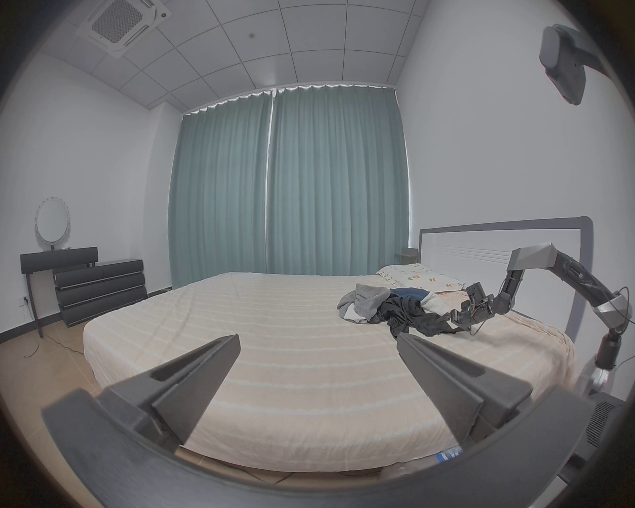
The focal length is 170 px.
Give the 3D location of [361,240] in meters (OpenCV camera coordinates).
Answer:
(0.515, -0.149, 1.920)

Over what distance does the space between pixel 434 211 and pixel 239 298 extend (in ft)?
5.496

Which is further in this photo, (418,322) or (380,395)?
(418,322)

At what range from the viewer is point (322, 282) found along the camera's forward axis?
4.483 ft

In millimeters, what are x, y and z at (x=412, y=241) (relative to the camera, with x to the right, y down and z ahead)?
(1087, -137, 1801)

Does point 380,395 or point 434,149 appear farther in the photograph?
point 434,149

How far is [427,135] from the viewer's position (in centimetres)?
125.0

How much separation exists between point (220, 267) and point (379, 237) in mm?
2029

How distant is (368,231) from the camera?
6.269 feet

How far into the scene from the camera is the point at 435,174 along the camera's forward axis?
49.41 inches

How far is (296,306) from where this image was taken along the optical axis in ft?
2.831

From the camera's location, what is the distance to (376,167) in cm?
183.0

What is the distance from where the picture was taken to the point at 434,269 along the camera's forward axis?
1.287 meters

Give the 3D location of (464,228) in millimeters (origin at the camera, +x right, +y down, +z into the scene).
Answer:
(993, -168, 928)

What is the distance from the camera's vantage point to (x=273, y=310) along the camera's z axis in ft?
2.645

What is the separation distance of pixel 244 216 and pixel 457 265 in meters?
2.181

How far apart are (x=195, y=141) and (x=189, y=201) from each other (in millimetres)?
948

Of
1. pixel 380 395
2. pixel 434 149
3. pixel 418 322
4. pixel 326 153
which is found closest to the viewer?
pixel 380 395

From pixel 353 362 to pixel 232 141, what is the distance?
2.644 metres

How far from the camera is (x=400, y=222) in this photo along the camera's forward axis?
1880mm

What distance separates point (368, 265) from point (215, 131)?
9.135ft

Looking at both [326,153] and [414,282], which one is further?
[326,153]

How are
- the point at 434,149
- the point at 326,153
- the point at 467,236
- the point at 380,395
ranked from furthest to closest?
the point at 326,153 > the point at 434,149 > the point at 467,236 > the point at 380,395
